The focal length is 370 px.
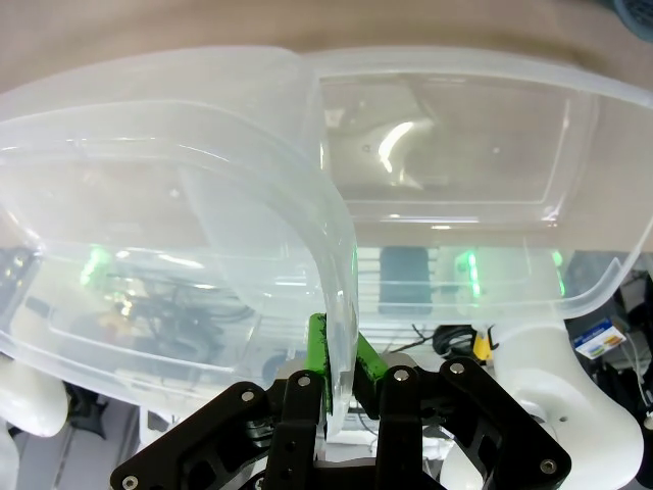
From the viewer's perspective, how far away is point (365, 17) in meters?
0.219

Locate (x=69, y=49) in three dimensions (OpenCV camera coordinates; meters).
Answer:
(-0.230, -0.181, 0.237)

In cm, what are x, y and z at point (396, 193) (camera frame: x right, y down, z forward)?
(6.2, -5.3, 32.6)

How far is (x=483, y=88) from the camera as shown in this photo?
24.3 cm

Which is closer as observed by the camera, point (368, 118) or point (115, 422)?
point (368, 118)

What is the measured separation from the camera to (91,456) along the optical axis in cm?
235.7

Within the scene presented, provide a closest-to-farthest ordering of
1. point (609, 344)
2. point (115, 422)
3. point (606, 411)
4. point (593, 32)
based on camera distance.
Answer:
point (593, 32) → point (606, 411) → point (609, 344) → point (115, 422)

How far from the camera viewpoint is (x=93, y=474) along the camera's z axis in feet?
7.402

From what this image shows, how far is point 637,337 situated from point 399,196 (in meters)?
2.471

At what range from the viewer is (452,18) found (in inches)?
8.26

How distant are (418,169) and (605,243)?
9.52 inches

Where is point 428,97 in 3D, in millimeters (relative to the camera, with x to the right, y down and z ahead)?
(76, -117, 256)

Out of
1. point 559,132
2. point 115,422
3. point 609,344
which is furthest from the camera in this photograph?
point 115,422

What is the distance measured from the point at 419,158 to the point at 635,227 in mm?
270

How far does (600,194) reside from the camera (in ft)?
0.954

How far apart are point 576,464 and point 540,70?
36.7 centimetres

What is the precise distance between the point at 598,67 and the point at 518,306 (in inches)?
8.50

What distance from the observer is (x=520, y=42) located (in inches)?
8.31

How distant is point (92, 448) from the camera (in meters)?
2.402

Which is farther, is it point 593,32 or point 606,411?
point 606,411

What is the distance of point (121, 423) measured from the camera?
2.550 m

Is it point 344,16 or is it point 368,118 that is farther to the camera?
point 368,118

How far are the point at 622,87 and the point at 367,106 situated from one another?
18.4 cm
